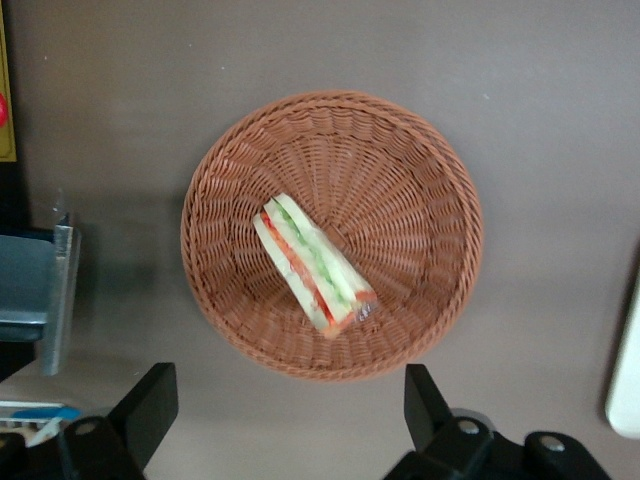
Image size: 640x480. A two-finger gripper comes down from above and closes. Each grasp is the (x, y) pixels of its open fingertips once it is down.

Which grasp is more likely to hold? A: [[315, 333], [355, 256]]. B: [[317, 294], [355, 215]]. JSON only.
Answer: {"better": "A", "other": "finger_hits_object"}

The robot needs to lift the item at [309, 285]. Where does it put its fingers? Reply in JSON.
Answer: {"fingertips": [[282, 308], [365, 259]]}

